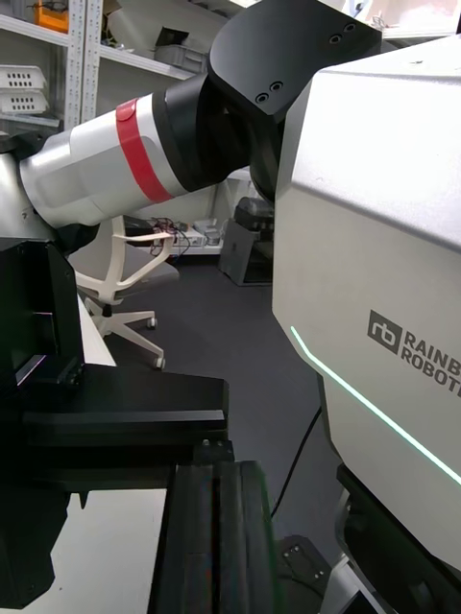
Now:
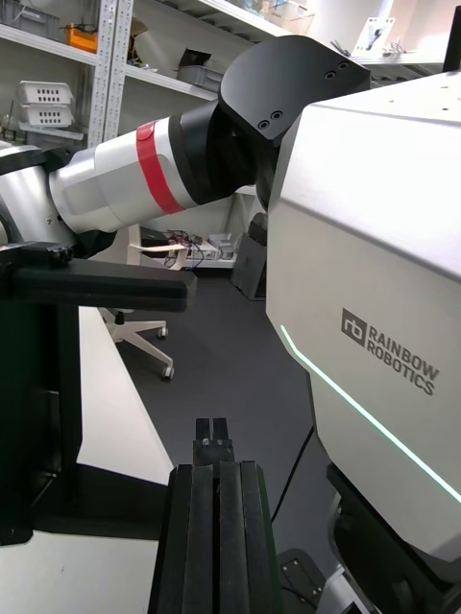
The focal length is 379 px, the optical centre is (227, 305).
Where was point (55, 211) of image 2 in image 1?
[29, 204]
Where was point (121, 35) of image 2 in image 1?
[93, 14]
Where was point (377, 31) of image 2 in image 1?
[359, 5]
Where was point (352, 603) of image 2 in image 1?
[359, 592]
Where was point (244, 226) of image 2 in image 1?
[229, 211]
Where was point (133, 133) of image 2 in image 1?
[113, 113]
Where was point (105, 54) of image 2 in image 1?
[77, 34]
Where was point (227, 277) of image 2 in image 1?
[214, 264]
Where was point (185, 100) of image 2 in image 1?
[164, 81]
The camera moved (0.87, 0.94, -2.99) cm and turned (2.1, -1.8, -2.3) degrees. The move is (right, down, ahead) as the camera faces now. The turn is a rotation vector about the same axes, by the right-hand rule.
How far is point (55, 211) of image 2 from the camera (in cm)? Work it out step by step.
In image 1: (29, 204)
Lens distortion: small
With the camera's turn undone = (29, 204) rotated by (-2.1, 1.8, 2.3) degrees = (49, 213)
Parallax in x = 49 − 55 = -6 px, too small to triangulate
Estimated depth ≈ 36.4 cm
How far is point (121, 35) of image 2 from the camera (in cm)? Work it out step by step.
In image 1: (93, 14)
Lens distortion: too large to triangulate
Estimated depth ≈ 215.5 cm
